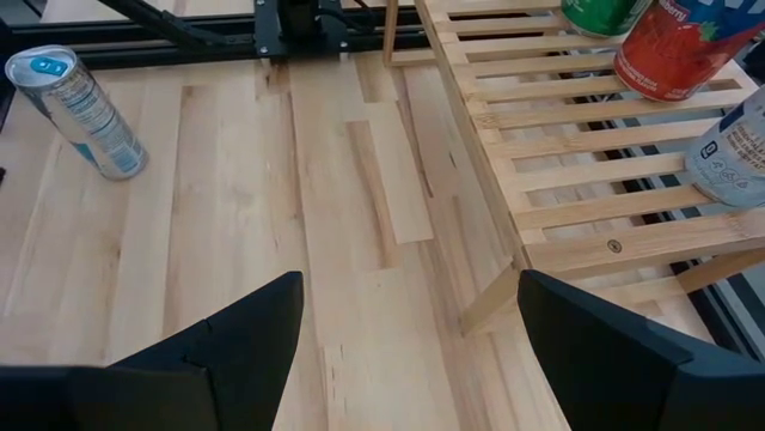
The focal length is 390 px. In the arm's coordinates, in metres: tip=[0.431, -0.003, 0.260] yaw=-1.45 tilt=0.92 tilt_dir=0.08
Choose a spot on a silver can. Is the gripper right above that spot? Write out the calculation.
Silver can: pixel (46, 72)
Where the gripper would land: (373, 401)
Error right in the image: about -0.279 m
Error up in the image: about 0.224 m
Image right, in the arm's axes = (cos(yaw), sin(yaw)) = (cos(-1.45), sin(-1.45)) = (0.121, -0.993)
Image up, in the arm's axes = (-sin(yaw), cos(yaw)) = (0.993, 0.121)
Move = error right * image right + error up * image up = -0.279 * (0.121, -0.993) + 0.224 * (0.993, 0.121) = (0.189, 0.304) m
New position = tip + move = (0.431, -0.003) + (0.189, 0.304) = (0.620, 0.301) m
Length of the move = sqrt(0.189^2 + 0.304^2) = 0.358 m
Lined up (within 0.02 m)? 0.358 >= 0.02, so no
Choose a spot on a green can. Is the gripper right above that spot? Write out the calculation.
Green can: pixel (601, 18)
Where the gripper would land: (373, 401)
Error right in the image: about 0.172 m
Error up in the image: about 0.259 m
Image right, in the arm's axes = (cos(yaw), sin(yaw)) = (cos(-1.45), sin(-1.45)) = (0.121, -0.993)
Image up, in the arm's axes = (-sin(yaw), cos(yaw)) = (0.993, 0.121)
Move = error right * image right + error up * image up = 0.172 * (0.121, -0.993) + 0.259 * (0.993, 0.121) = (0.278, -0.139) m
New position = tip + move = (0.431, -0.003) + (0.278, -0.139) = (0.709, -0.142) m
Length of the move = sqrt(0.278^2 + (-0.139)^2) = 0.311 m
Lined up (within 0.02 m)? 0.311 >= 0.02, so no
